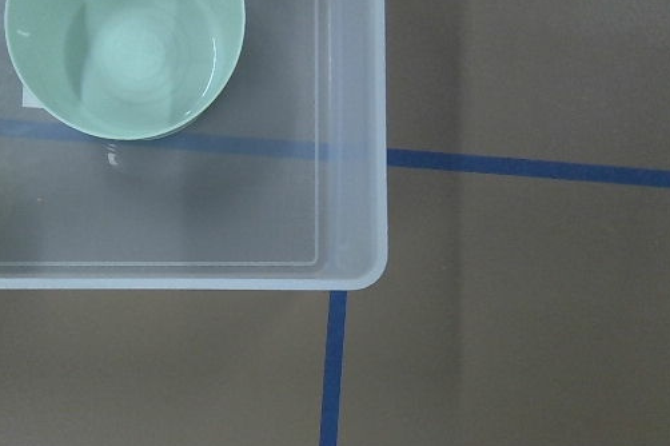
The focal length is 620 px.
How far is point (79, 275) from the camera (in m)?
0.35
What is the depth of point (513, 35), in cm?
35.8
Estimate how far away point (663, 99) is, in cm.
35.9
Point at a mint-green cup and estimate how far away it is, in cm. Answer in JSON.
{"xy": [124, 54], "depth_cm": 35.1}
